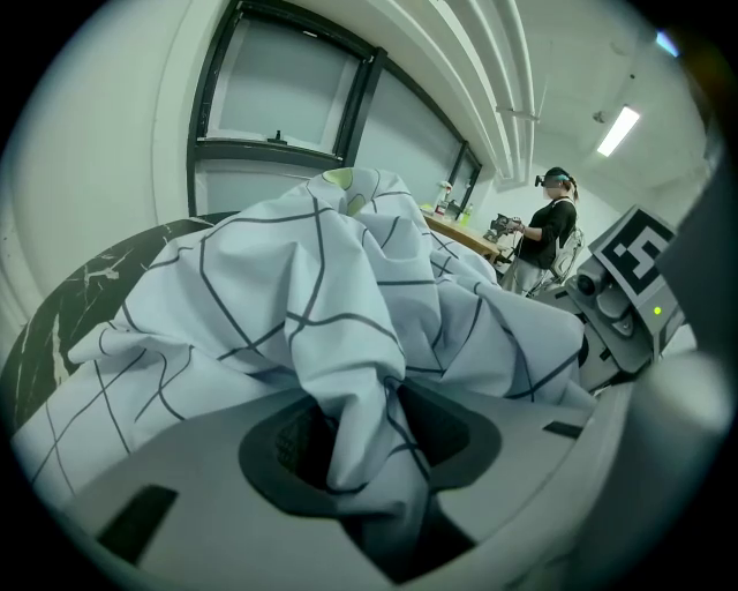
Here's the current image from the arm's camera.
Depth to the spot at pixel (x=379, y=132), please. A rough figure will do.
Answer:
It's roughly 1.03 m from the lens.
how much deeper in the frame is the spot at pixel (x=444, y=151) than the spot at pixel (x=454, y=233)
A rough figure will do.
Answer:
The gap is 0.75 m.
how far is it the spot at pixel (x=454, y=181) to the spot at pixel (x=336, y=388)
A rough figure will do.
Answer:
About 2.94 m apart.
